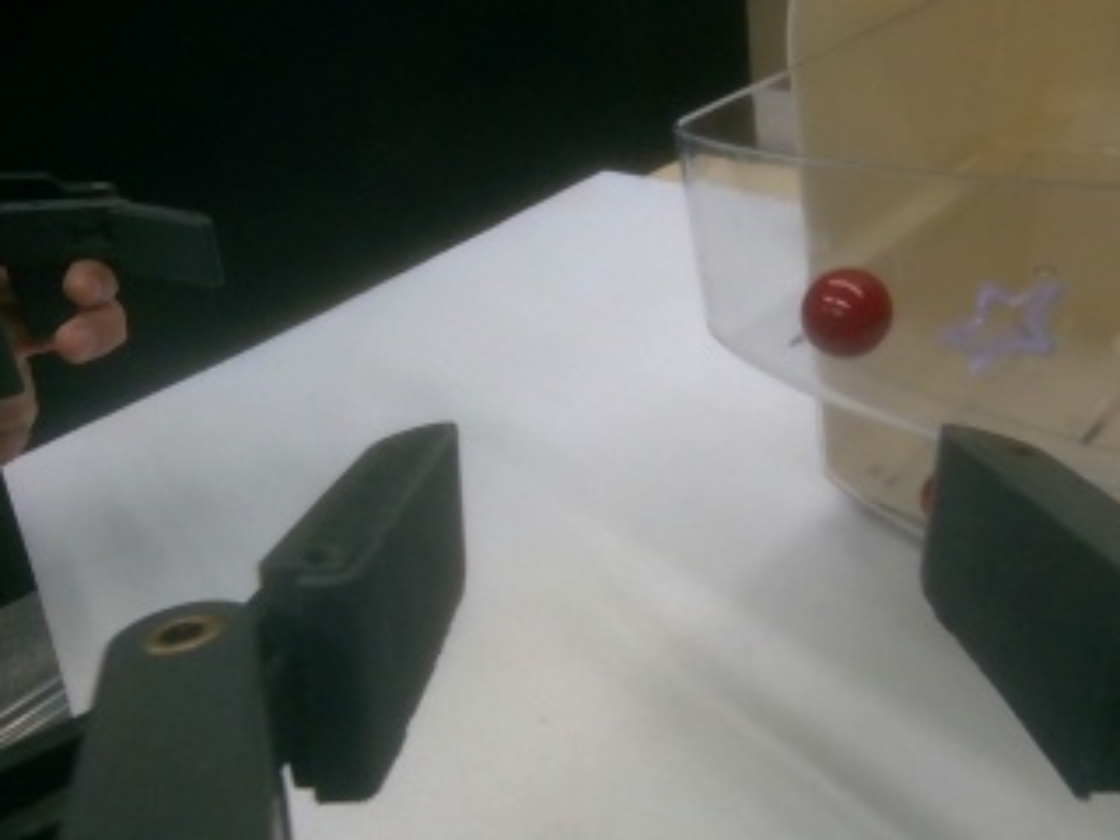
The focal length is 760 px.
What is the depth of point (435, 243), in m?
1.08
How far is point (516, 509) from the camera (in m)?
0.34
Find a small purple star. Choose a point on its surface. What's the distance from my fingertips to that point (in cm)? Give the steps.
Where the fingertips would meet: at (685, 464), depth ≈ 11.2 cm
Small purple star: at (995, 341), depth ≈ 13.7 cm
Ahead = object depth - fingertip depth = 13.7 - 11.2 = 2.5 cm
Right of the fingertips ≈ 5.8 cm
Down from the fingertips ≈ -2.1 cm
Straight-line distance = sqrt(ahead^2 + right^2 + down^2) = sqrt(2.5^2 + 5.8^2 + (-2.1)^2) = 6.7 cm
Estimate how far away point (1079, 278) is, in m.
0.12
